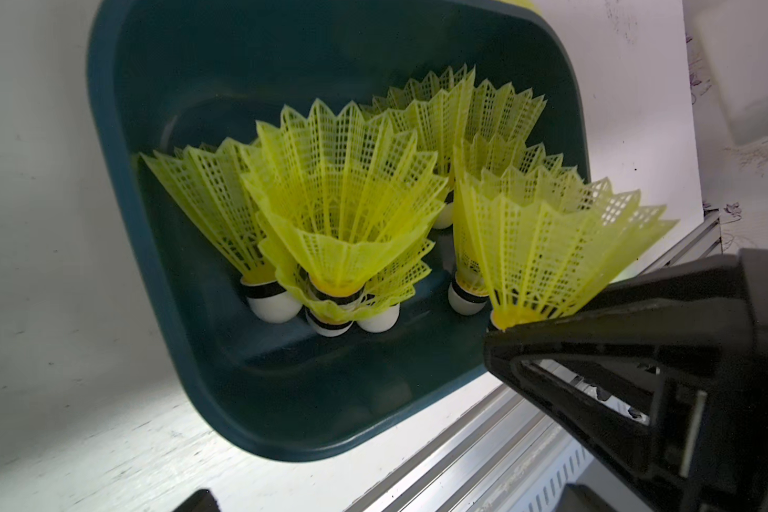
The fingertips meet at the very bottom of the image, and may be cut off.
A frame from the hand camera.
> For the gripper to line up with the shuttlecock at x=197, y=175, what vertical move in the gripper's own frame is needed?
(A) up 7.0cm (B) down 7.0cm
A
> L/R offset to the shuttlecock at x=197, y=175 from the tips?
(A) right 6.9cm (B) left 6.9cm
B
